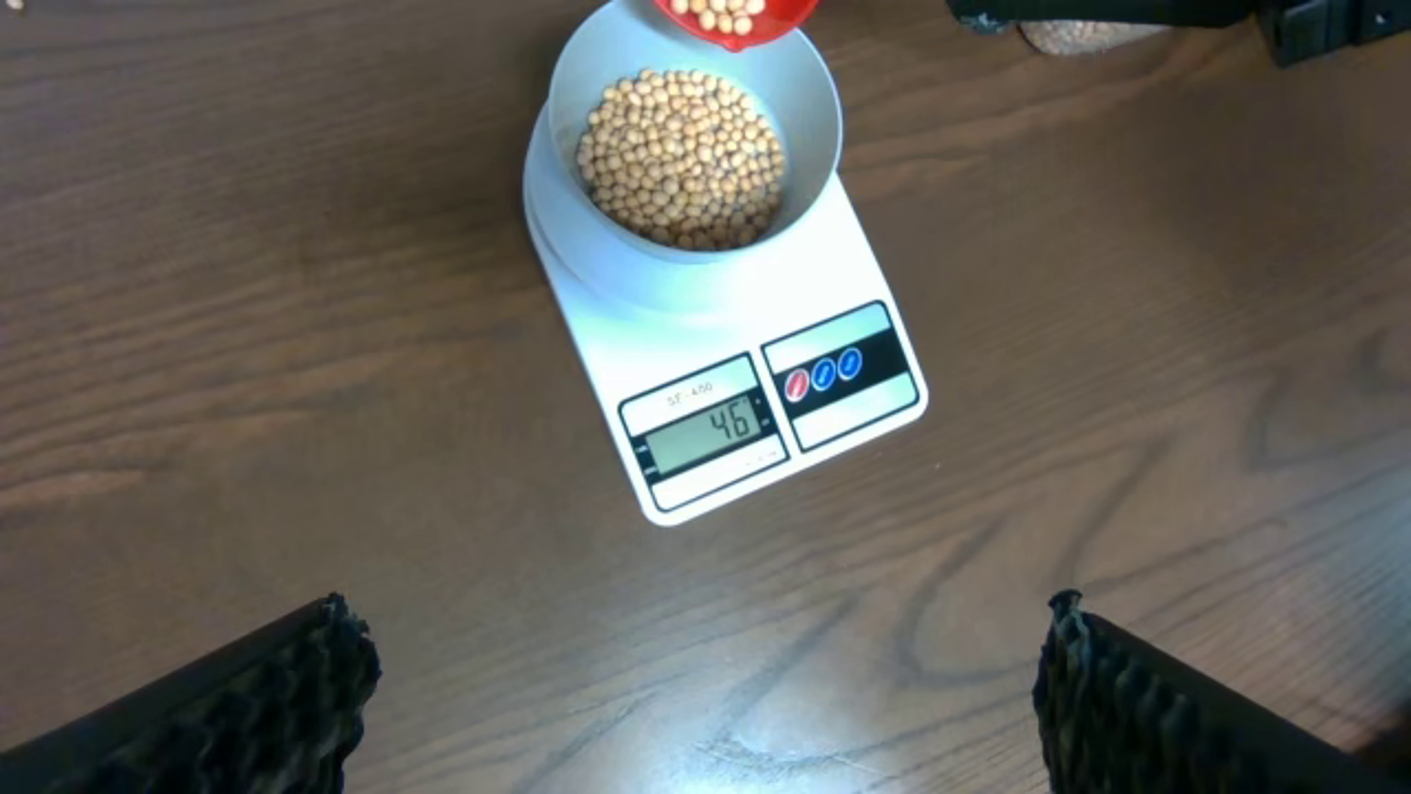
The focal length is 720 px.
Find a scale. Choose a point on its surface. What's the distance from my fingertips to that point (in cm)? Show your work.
Where the fingertips would meet: at (706, 650), depth ≈ 9.5 cm
Scale: at (746, 353), depth ≈ 34.0 cm
Forward = object depth - fingertip depth = 34.0 - 9.5 = 24.5 cm
Right of the fingertips ≈ 1.6 cm
Down from the fingertips ≈ -5.4 cm
Straight-line distance = sqrt(forward^2 + right^2 + down^2) = sqrt(24.5^2 + 1.6^2 + (-5.4)^2) = 25.1 cm
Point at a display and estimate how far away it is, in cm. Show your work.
Location: (722, 426)
Opposite edges: (654, 455), (753, 413)
Size in pixels = sqrt((753 - 654)^2 + (455 - 413)^2) = 108 px
Physical size ≈ 5.1 cm
Distance from the camera = focal length * physical size / size in pixels = 720 * 5.1 / 108 = 34.0 cm
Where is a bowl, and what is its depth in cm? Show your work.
Location: (625, 43)
Opposite edges: (548, 107), (835, 166)
Size in pixels = sqrt((835 - 548)^2 + (166 - 107)^2) = 293 px
Physical size ≈ 11.8 cm
Distance from the camera = focal length * physical size / size in pixels = 720 * 11.8 / 293 = 29.0 cm
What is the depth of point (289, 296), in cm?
33.3
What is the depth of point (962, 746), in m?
0.349
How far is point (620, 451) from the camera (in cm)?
32.7
